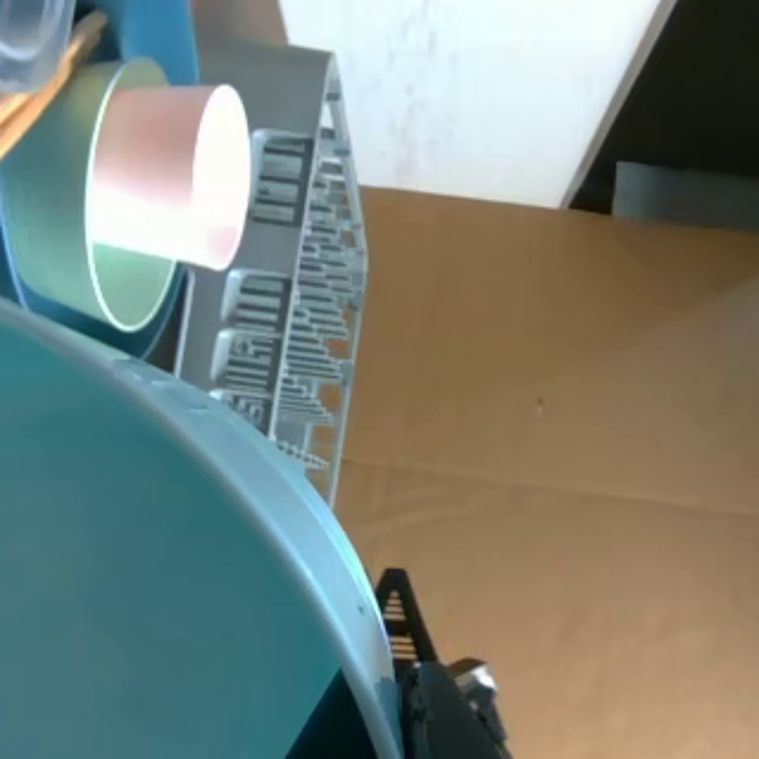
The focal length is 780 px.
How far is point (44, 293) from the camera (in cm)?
33.2
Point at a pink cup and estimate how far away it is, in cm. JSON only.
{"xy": [172, 179], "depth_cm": 29.9}
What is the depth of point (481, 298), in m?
1.100
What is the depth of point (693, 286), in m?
1.084
